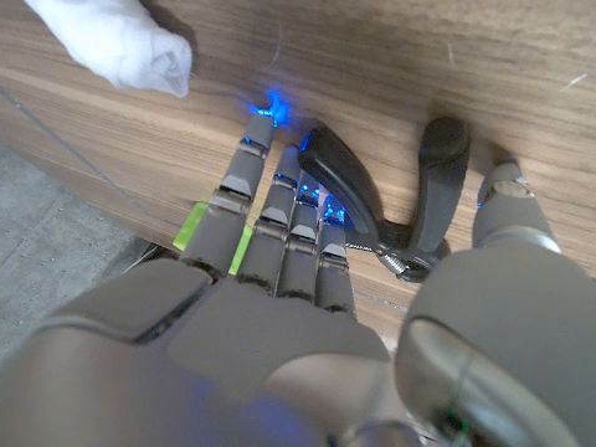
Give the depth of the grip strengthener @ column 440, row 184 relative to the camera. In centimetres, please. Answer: ~11.4 cm
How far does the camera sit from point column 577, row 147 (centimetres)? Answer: ~9.8 cm
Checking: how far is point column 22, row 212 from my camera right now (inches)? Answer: ~21.7 in
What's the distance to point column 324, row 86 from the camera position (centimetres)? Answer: ~12.7 cm
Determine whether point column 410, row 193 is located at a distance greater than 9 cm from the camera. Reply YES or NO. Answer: YES
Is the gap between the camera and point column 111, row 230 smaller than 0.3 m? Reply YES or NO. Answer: NO
